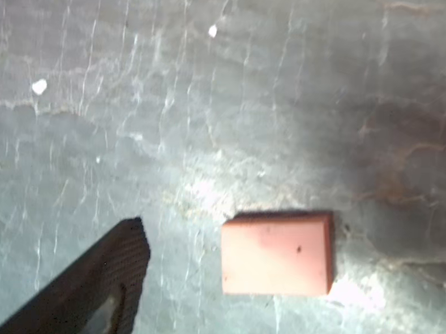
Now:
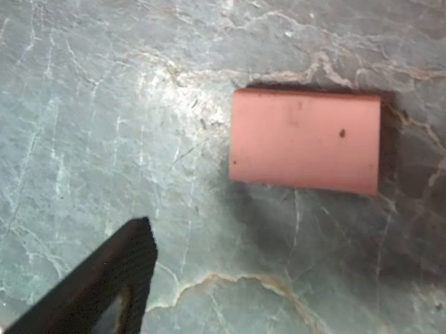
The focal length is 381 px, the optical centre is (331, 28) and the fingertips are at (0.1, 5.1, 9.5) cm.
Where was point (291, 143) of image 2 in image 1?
[264, 260]
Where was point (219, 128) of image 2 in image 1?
[216, 251]
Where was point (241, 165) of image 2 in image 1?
[230, 281]
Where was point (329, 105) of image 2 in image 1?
[289, 227]
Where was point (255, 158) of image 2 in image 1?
[240, 274]
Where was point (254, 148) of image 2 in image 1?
[238, 266]
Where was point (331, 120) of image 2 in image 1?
[291, 239]
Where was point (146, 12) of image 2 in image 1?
[162, 166]
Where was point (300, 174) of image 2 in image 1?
[272, 284]
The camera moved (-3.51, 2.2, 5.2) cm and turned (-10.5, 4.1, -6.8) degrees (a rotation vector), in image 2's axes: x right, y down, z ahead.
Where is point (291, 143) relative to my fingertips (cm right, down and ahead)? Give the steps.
Same point in image 1: (264, 260)
Lens distortion: small
Without the rotation = (264, 260) rotated by (10.5, -4.1, 6.8) degrees = (221, 166)
Parallax in x = 221 − 291 = -70 px
Pixels from centre = 221 − 331 = -110 px
Depth = (focal length × move right − pixels from centre × move ahead) ÷ parallax = (381 × (-3.51) − (-110) × 5.2) ÷ (-70) = (-1337.31 − (-572)) ÷ (-70) = -765.31 ÷ (-70) = 10.9 cm
Right of the camera ≈ -1.2 cm
Down from the camera ≈ 3.1 cm
From the fingertips = (right, down, depth) − fingertips = (-1.2, 3.1, 10.9) − (0.1, 5.1, 9.5) = (-1.3, -2.0, 1.4) cm
If I closed now, would that point be between the fingertips? no
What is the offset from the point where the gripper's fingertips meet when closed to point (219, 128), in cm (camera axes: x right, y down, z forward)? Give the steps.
Same point in image 1: (216, 251)
Lens distortion: small
Without the rotation = (216, 251) rotated by (10.5, -4.1, 6.8) degrees = (176, 155)
Parallax in x = 176 − 219 = -43 px
Pixels from centre = 176 − 331 = -155 px
Depth = (focal length × move right − pixels from centre × move ahead) ÷ parallax = (381 × (-3.51) − (-155) × 5.2) ÷ (-43) = (-1337.31 − (-806)) ÷ (-43) = -531.31 ÷ (-43) = 12.4 cm
Right of the camera ≈ -3.7 cm
Down from the camera ≈ 3.1 cm
From the fingertips = (right, down, depth) − fingertips = (-3.7, 3.1, 12.4) − (0.1, 5.1, 9.5) = (-3.8, -2.0, 2.9) cm
If I closed now, would that point be between the fingertips? no
